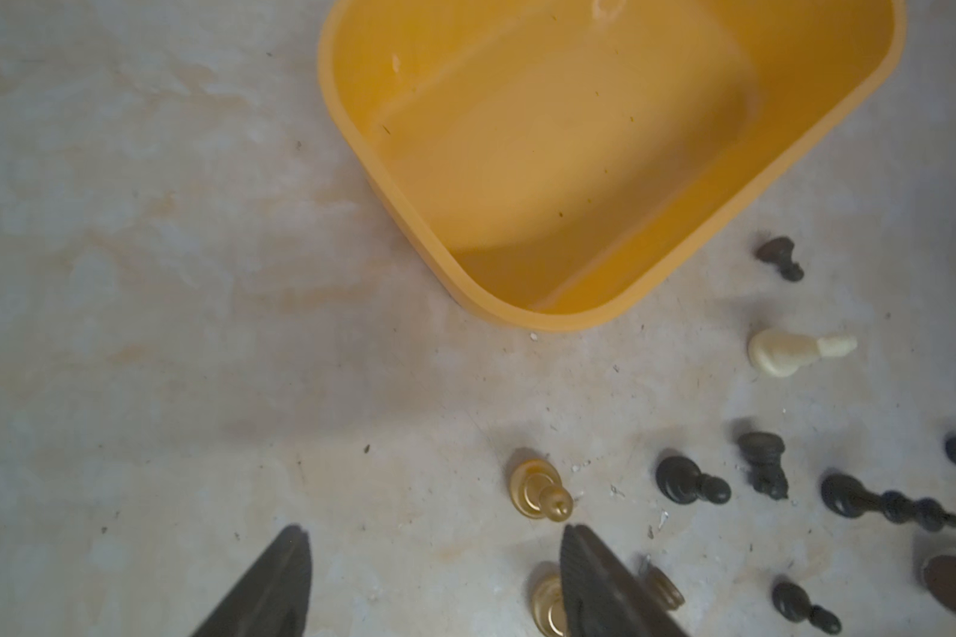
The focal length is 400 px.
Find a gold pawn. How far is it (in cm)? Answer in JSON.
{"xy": [541, 492], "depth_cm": 17.5}
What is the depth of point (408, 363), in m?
0.20
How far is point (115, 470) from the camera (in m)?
0.18
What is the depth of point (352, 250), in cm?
20.9
